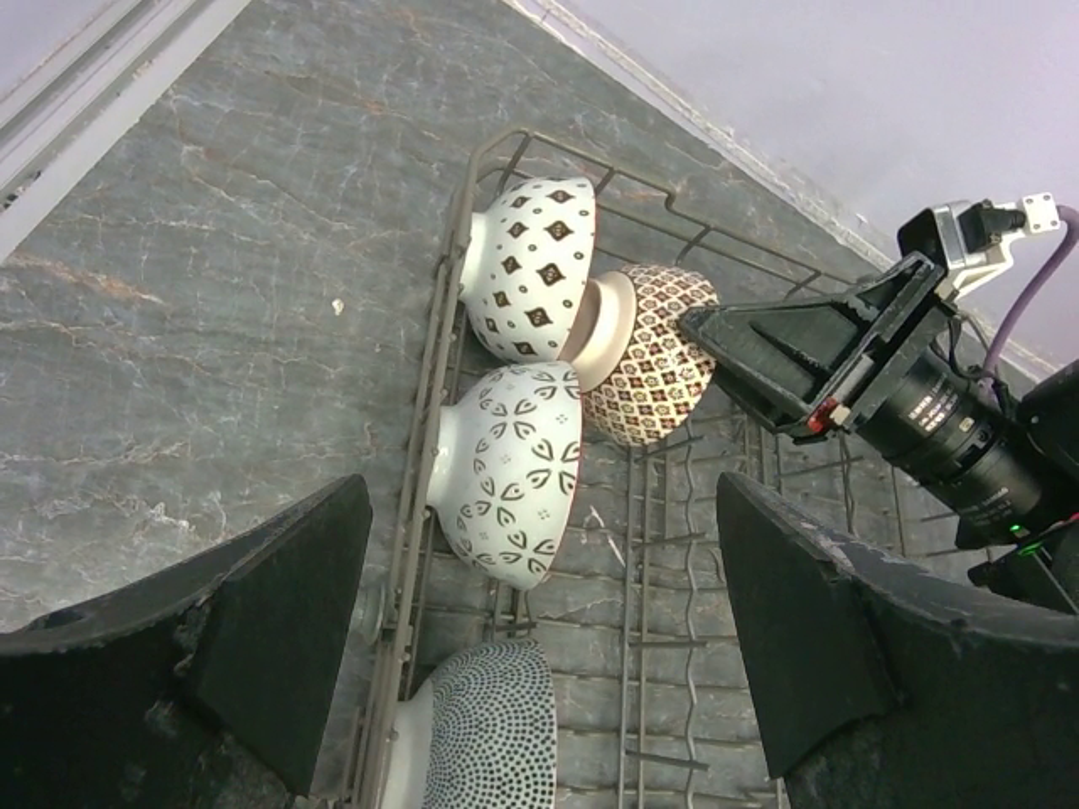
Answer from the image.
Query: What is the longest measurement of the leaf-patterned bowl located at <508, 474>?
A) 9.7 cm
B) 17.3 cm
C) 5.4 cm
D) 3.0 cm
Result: A) 9.7 cm
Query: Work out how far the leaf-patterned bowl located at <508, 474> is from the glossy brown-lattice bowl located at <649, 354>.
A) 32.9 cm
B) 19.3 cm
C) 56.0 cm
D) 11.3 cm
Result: D) 11.3 cm
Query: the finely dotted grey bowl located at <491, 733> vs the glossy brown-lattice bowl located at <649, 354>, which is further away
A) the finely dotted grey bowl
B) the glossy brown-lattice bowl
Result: B) the glossy brown-lattice bowl
